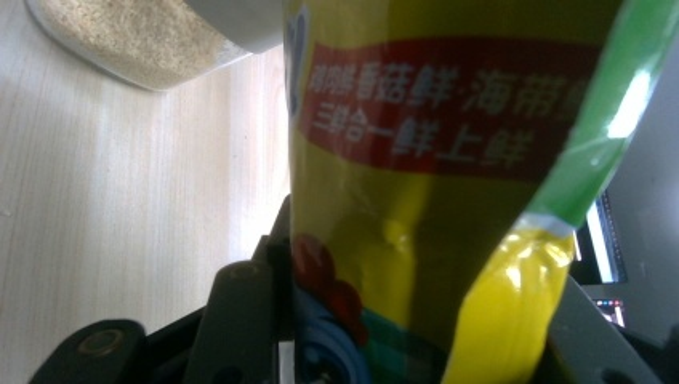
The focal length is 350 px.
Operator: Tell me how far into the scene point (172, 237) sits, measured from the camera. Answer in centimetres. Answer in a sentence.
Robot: Point (172, 237) has a depth from the camera of 17.5 centimeters.
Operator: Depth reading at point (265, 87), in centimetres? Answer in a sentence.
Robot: Relative to the camera, point (265, 87) sits at a depth of 27.4 centimeters.
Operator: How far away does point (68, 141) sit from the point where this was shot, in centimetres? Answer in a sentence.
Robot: Point (68, 141) appears at a camera distance of 14.0 centimeters.
